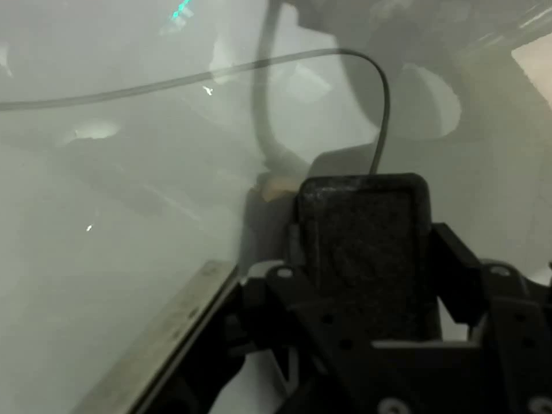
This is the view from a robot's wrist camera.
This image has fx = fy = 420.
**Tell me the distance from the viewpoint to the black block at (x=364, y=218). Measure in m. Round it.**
0.15 meters

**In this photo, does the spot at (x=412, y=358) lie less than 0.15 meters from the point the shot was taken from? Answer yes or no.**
yes

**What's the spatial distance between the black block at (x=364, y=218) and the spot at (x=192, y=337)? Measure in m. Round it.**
0.08 meters

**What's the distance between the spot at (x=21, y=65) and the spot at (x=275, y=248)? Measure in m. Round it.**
0.12 meters

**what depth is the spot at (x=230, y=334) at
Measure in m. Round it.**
0.11 meters

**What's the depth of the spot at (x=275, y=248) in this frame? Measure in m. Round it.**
0.19 meters

